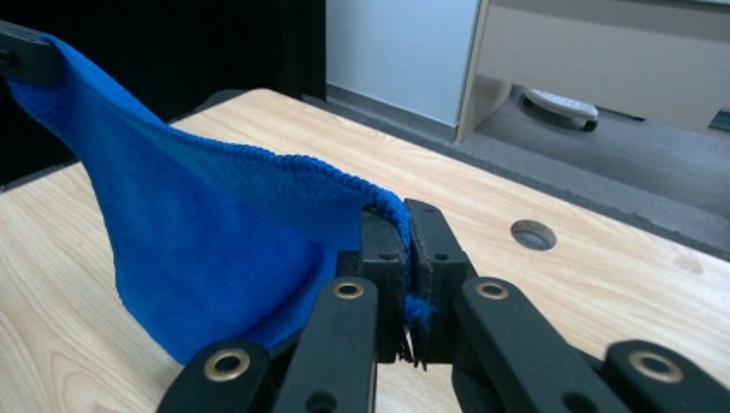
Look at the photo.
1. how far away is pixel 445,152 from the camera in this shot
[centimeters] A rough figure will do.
I'd say 163 cm.
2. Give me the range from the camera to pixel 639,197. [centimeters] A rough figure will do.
About 140 cm from the camera.
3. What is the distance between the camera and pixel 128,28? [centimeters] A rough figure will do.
About 126 cm from the camera.
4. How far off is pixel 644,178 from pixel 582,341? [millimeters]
Somewhere around 1524 mm.
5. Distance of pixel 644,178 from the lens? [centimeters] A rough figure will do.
About 150 cm from the camera.
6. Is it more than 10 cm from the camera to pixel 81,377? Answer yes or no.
Yes.
